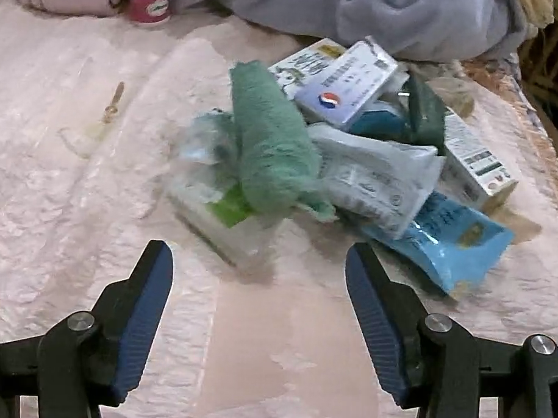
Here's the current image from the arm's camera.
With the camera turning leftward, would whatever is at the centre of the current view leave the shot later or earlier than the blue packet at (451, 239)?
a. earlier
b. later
b. later
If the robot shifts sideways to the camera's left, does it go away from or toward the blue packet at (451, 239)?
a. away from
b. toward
a. away from
